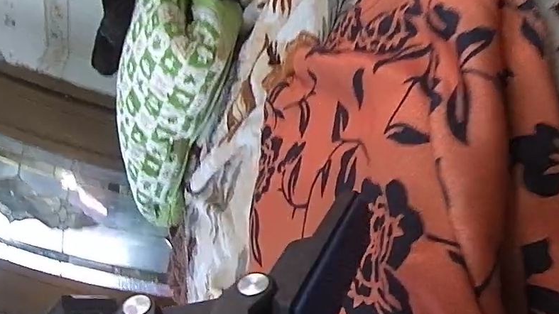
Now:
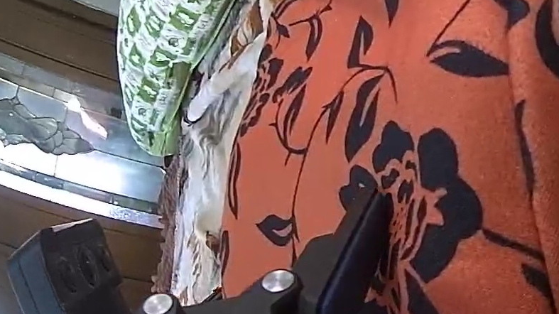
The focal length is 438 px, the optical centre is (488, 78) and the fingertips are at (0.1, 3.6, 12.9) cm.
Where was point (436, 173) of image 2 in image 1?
[396, 206]
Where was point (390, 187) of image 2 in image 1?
[370, 218]
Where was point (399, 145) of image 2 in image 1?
[372, 193]
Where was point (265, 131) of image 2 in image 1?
[274, 195]
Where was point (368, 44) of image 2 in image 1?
[345, 123]
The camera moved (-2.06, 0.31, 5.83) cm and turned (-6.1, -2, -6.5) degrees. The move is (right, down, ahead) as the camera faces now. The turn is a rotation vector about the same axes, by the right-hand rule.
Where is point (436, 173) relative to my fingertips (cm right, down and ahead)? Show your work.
Match in image 1: (396, 206)
Lens distortion: too large to triangulate
Estimated depth ~ 8.9 cm
Right of the camera = (x - centre x) * depth / focal length = (436 - 488) * 8.9 / 438 = -1.1 cm
Down from the camera = (y - centre y) * depth / focal length = (173 - 78) * 8.9 / 438 = 1.9 cm
Offset = (right, down, depth) - fingertips = (-1.1, 1.9, 8.9) - (0.1, 3.6, 12.9) = (-1.2, -1.7, -4.0) cm
Between the fingers? no
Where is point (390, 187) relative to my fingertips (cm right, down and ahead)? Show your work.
Match in image 1: (370, 218)
Lens distortion: too large to triangulate
Estimated depth ~ 11.1 cm
Right of the camera ~ -2.6 cm
Down from the camera ~ 2.9 cm
Offset = (right, down, depth) - fingertips = (-2.6, 2.9, 11.1) - (0.1, 3.6, 12.9) = (-2.7, -0.7, -1.8) cm
Between the fingers? maybe
